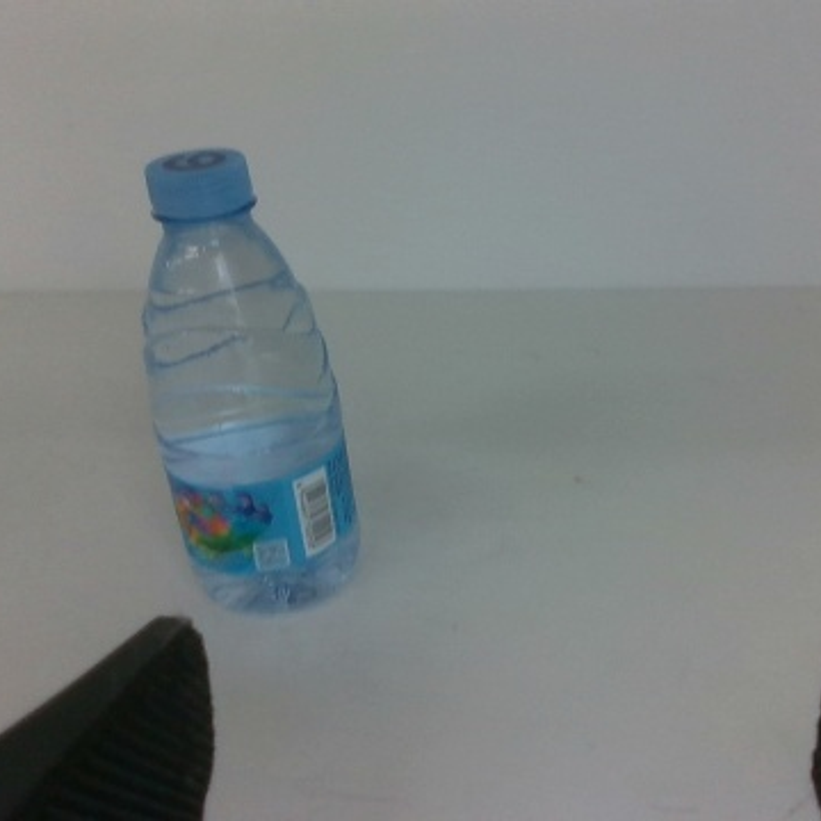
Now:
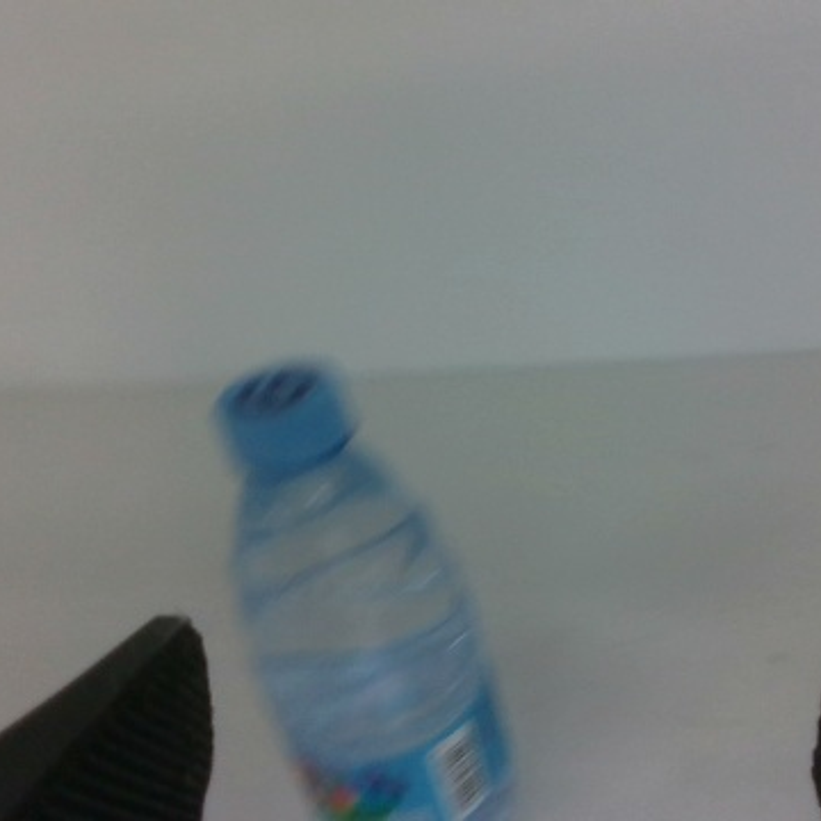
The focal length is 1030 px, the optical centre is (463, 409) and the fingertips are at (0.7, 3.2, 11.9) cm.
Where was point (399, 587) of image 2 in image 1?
[281, 328]
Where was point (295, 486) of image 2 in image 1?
[203, 232]
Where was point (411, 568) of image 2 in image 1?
[292, 319]
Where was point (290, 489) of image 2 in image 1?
[200, 234]
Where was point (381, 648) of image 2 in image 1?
[259, 382]
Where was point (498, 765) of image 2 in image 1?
[345, 519]
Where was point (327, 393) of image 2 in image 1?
[237, 164]
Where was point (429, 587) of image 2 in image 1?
[306, 333]
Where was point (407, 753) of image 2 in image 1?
[272, 482]
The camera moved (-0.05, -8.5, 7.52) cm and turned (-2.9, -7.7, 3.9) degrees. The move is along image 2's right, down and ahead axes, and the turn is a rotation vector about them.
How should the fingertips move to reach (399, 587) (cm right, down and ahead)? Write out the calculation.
Match in image 1: (281, 328)
Lens distortion: small
With the camera's turn undone = (281, 328) rotated by (2.9, 7.7, -3.9) degrees = (414, 285)
Shift in y = 285 - 587 = -302 px
Pixels from centre = 285 - 409 = -124 px
Depth = (focal length * move down - pixels from centre * move ahead) / shift = (1030 * (-8.5) - (-124) * 7.52) / (-302) = (-8755 - (-932.48)) / (-302) = -7822.52 / (-302) = 25.9 cm
Right of the camera = (x - centre x) * depth / focal length = (399 - 463) * 25.9 / 1030 = -1.6 cm
Down from the camera = (y - centre y) * depth / focal length = (587 - 409) * 25.9 / 1030 = 4.5 cm
Offset = (right, down, depth) - fingertips = (-1.6, 4.5, 25.9) - (0.7, 3.2, 11.9) = (-2.3, 1.3, 14.0) cm
Is that point where the fingertips would close? no
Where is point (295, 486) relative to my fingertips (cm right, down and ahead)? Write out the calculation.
Match in image 1: (203, 232)
Lens distortion: small
With the camera's turn undone = (203, 232) rotated by (2.9, 7.7, -3.9) degrees = (332, 196)
Shift in y = 196 - 486 = -290 px
Pixels from centre = 196 - 409 = -213 px
Depth = (focal length * move down - pixels from centre * move ahead) / shift = (1030 * (-8.5) - (-213) * 7.52) / (-290) = (-8755 - (-1601.76)) / (-290) = -7153.24 / (-290) = 24.7 cm
Right of the camera = (x - centre x) * depth / focal length = (295 - 463) * 24.7 / 1030 = -4.0 cm
Down from the camera = (y - centre y) * depth / focal length = (486 - 409) * 24.7 / 1030 = 1.8 cm
Offset = (right, down, depth) - fingertips = (-4.0, 1.8, 24.7) - (0.7, 3.2, 11.9) = (-4.7, -1.4, 12.8) cm
Is that point where the fingertips would close? no
